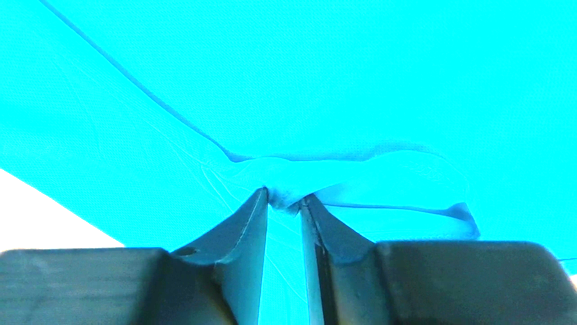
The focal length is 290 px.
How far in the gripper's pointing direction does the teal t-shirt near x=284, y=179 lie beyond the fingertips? 9 millimetres
